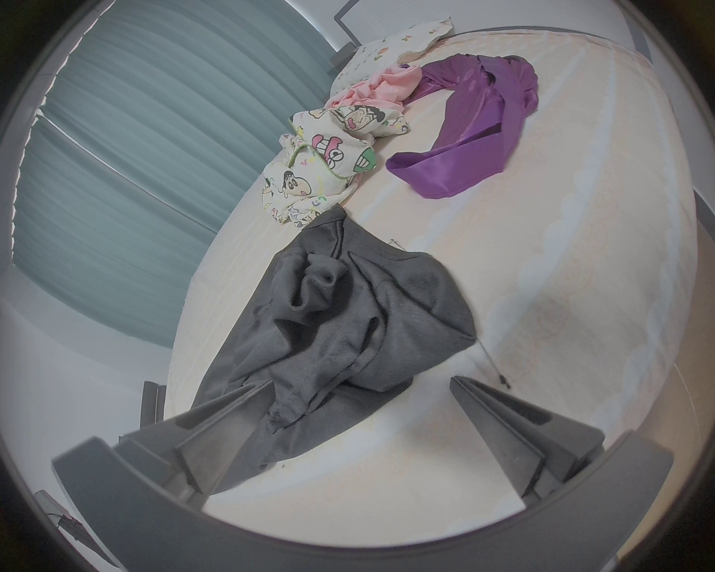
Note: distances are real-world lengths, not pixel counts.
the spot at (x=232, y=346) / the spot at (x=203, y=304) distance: 40.3 centimeters
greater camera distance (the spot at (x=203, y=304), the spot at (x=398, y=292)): The spot at (x=203, y=304)
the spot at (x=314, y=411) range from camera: 12.0 centimeters
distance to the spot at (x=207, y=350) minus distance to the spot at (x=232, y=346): 9.0 centimeters
